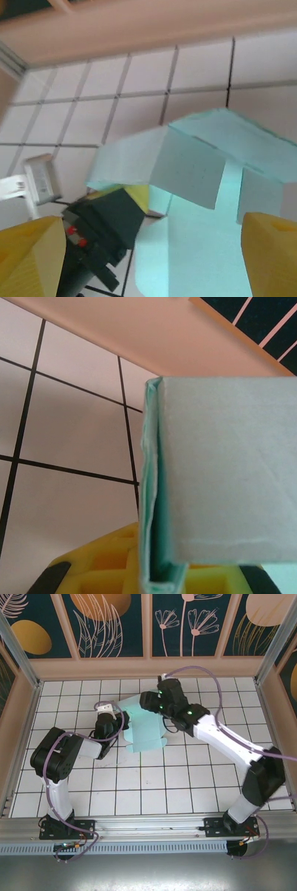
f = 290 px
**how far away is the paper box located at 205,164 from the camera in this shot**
181 millimeters, roughly.

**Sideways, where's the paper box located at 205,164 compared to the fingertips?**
Probably 35 millimeters to the right.

